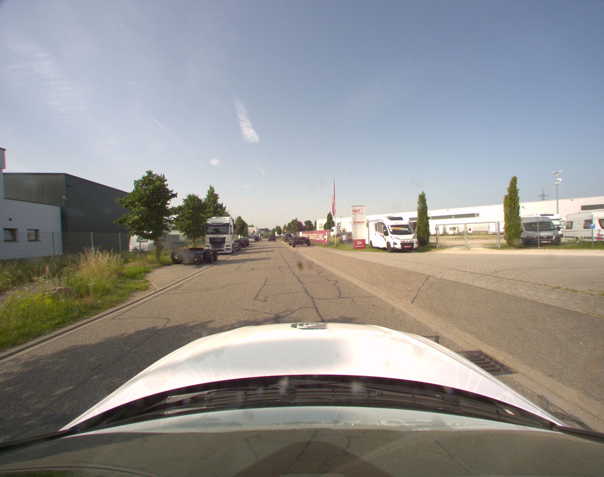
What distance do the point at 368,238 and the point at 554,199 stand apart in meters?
69.5

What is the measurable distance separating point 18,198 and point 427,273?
36.5 m

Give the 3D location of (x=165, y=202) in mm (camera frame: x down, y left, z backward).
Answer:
(-2067, 8632, -13865)

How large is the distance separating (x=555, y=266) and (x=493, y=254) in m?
5.09

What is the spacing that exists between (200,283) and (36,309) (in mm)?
4074

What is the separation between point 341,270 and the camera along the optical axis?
33.2 feet

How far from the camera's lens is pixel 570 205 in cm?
5695

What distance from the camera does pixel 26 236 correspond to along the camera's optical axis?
782 inches

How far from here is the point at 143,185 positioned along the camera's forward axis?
1372 centimetres

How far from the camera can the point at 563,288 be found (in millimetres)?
5181

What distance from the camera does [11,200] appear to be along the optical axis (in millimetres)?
18839

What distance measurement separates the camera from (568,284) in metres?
5.56

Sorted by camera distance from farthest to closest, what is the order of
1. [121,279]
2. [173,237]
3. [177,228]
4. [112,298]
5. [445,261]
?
[173,237] → [177,228] → [445,261] → [121,279] → [112,298]

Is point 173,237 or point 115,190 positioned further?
point 115,190

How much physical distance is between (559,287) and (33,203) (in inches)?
1366

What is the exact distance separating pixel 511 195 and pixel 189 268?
22498mm

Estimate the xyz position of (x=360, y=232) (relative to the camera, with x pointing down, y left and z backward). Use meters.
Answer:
(-0.40, -4.96, -20.85)

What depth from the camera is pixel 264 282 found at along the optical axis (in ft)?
25.8

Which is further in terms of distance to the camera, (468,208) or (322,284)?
(468,208)

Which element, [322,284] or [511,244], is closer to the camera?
[322,284]

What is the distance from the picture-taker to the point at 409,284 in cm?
659

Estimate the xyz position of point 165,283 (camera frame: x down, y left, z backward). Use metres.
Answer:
(1.75, 5.41, -8.66)

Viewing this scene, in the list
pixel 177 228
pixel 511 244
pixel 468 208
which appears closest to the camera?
pixel 511 244
